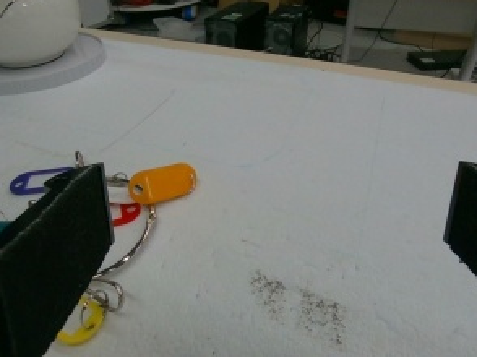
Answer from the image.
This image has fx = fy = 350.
Hey, how wide's the orange tag located at 159,184? Use a full sentence.
The orange tag located at 159,184 has a width of 2 centimeters.
How far away does the white egg-shaped bowl sit from the point where this was shot? Use a full sentence.
Relative to the camera, the white egg-shaped bowl sits at a depth of 33 centimeters.
the depth at the orange tag located at 159,184? Use a full sentence.
The distance from the camera to the orange tag located at 159,184 is 23 centimeters.
Determine the length of the orange tag located at 159,184. Use a full sentence.
The span of the orange tag located at 159,184 along its longest direction is 4 centimeters.
